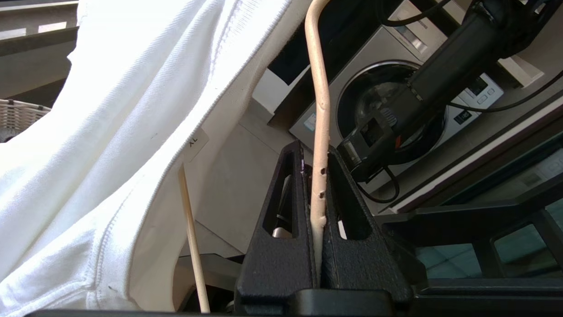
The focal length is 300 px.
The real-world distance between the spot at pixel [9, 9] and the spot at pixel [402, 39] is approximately 1.2 m.
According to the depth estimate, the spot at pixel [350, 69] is 1.3 m from the camera.
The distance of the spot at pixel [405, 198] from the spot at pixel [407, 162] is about 0.3 m.
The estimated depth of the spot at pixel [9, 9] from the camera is 0.7 m.
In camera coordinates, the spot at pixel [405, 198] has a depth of 1.5 m.
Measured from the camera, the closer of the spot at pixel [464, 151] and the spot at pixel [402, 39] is the spot at pixel [402, 39].
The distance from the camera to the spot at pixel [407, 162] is 1.3 m.
